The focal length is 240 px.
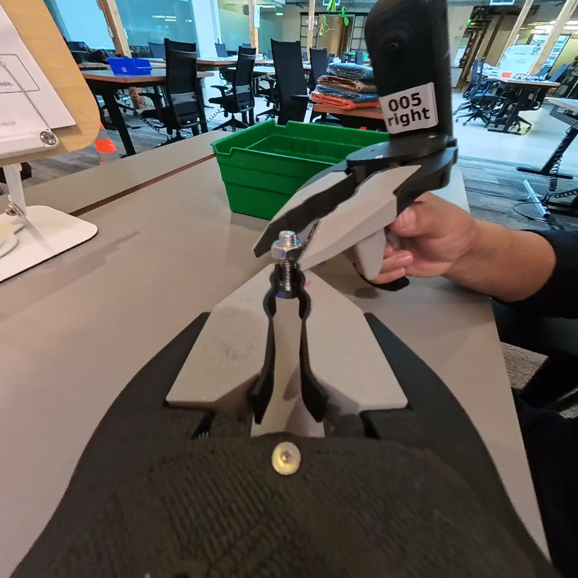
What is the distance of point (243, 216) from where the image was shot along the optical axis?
40.1cm

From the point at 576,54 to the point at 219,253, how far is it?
25.597 ft

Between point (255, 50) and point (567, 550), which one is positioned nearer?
point (567, 550)

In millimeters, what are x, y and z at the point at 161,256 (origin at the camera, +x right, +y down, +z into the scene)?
(-166, -42, 316)

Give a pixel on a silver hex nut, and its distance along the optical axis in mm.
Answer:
(285, 249), 128 mm

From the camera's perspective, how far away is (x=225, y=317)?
9.3 centimetres

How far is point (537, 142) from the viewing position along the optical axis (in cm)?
401.6

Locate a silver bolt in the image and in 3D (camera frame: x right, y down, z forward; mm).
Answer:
[286,275], at (-1, -7, 132)

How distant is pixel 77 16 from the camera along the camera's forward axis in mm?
4491

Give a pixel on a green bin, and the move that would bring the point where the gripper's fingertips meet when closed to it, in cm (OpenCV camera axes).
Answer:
(265, 175), offset (-3.1, -14.2, 18.2)

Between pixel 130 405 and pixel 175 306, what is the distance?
208 millimetres

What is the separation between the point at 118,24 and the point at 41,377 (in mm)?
6560

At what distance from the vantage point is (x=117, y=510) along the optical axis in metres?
0.04

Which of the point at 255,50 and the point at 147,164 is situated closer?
the point at 147,164

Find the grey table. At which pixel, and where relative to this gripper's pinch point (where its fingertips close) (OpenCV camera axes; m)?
[156,281], offset (-0.153, 0.006, 0.129)

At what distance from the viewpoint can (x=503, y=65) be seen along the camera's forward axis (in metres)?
4.61

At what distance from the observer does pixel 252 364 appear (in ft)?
0.24

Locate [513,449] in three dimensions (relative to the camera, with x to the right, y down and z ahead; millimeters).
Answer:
(159, 113, 172)

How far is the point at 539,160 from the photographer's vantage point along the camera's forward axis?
3.32 metres

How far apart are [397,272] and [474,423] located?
12.8cm

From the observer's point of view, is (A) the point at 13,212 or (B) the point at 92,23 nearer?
(A) the point at 13,212
